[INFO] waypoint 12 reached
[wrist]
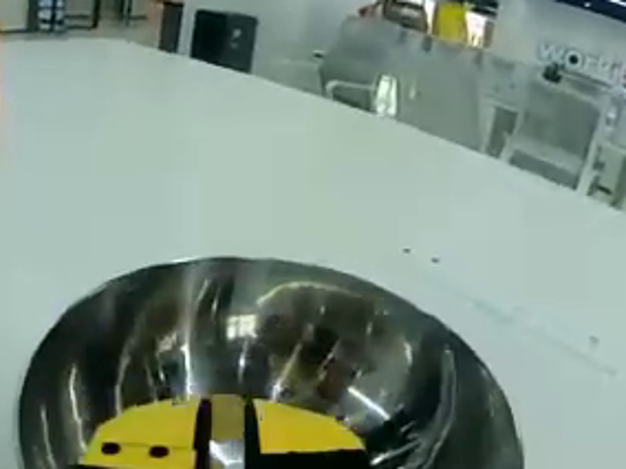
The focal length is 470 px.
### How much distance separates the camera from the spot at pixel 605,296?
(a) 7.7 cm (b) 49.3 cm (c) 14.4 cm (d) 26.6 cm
(b) 49.3 cm

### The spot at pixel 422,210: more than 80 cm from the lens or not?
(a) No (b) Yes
(a) No

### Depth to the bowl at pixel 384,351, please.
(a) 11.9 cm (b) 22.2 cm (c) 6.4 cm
(b) 22.2 cm

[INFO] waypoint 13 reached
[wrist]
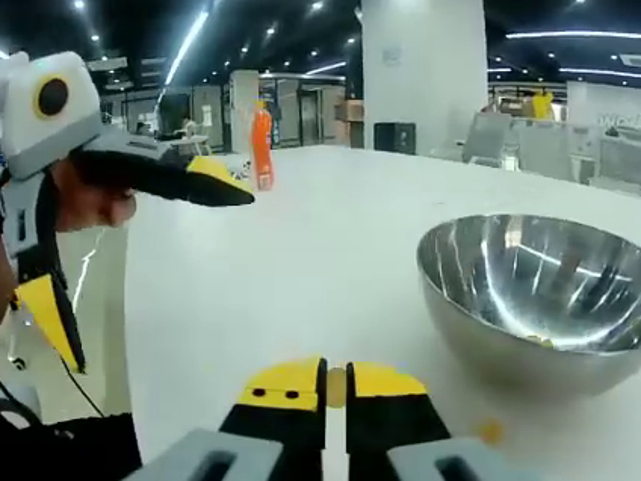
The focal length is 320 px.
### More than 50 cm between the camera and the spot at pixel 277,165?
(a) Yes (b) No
(a) Yes

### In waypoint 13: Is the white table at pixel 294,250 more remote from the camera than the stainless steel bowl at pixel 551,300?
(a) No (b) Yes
(b) Yes

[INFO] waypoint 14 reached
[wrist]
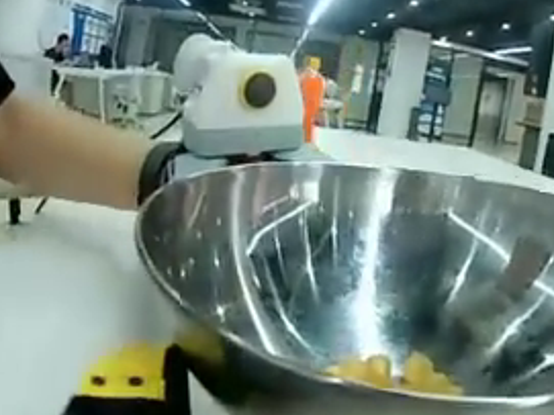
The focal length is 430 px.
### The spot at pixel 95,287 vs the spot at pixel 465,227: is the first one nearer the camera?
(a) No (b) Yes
(a) No

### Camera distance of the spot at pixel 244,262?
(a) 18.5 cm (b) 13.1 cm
(a) 18.5 cm

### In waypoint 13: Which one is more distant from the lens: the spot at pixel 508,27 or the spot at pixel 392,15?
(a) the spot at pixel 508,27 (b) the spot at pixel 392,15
(a) the spot at pixel 508,27

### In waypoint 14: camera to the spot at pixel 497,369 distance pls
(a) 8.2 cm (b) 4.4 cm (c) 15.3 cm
(c) 15.3 cm

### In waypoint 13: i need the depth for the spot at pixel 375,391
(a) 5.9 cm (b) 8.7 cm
(b) 8.7 cm

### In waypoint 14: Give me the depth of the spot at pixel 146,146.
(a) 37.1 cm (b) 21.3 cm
(a) 37.1 cm

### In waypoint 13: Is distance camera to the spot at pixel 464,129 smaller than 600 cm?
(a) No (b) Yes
(b) Yes

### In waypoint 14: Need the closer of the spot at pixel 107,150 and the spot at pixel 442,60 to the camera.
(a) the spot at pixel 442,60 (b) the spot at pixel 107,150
(b) the spot at pixel 107,150

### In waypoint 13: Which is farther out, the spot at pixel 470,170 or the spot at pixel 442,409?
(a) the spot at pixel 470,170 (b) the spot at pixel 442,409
(a) the spot at pixel 470,170

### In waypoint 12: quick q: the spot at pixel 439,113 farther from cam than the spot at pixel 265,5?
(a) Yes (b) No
(b) No

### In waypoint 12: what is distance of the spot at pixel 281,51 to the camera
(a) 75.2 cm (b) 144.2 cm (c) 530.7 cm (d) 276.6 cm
(d) 276.6 cm

